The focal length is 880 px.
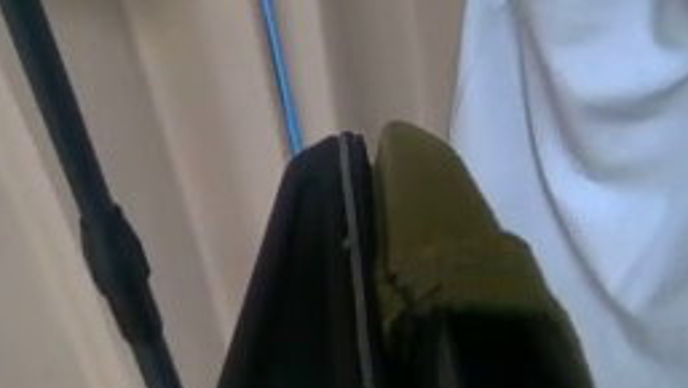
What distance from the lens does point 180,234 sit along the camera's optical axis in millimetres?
882

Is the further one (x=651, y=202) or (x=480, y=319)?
(x=651, y=202)

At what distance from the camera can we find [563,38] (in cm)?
54.2

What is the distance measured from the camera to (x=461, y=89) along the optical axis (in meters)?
0.647

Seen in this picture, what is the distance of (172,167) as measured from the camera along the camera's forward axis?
0.837 meters

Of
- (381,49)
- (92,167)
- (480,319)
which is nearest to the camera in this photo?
(480,319)

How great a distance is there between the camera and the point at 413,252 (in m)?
0.101

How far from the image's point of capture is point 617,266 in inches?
24.43

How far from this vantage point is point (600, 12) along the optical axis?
1.705ft

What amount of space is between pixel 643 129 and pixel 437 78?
0.785 feet

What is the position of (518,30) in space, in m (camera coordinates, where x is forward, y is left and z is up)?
(0.584, -0.113, 0.109)

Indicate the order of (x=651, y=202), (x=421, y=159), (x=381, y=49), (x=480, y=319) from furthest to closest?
(x=381, y=49) → (x=651, y=202) → (x=421, y=159) → (x=480, y=319)

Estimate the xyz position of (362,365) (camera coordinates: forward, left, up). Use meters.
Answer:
(0.090, -0.002, -0.018)

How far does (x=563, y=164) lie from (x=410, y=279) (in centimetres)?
55.0

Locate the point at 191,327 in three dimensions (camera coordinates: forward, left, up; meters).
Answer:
(0.950, 0.171, -0.146)

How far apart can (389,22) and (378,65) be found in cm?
3.7

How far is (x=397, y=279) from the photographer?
0.098m

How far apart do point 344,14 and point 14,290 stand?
0.466 meters

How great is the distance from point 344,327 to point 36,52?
0.347 meters

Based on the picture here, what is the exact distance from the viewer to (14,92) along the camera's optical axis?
0.675 metres

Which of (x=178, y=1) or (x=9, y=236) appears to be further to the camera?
(x=9, y=236)

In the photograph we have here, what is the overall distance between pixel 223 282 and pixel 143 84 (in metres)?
0.257

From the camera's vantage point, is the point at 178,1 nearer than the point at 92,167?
No
